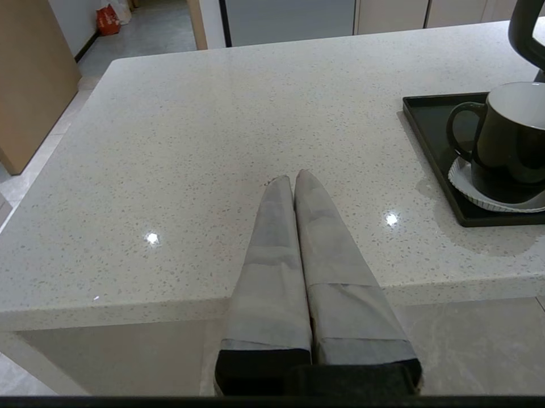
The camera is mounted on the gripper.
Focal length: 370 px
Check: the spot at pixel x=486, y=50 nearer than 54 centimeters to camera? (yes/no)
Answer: no
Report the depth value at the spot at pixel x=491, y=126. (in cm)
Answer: I'd estimate 35.6 centimeters.
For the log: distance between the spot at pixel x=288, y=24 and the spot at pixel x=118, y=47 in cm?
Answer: I get 251.1 centimeters.
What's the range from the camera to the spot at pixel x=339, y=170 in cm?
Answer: 47.3 centimeters, roughly.
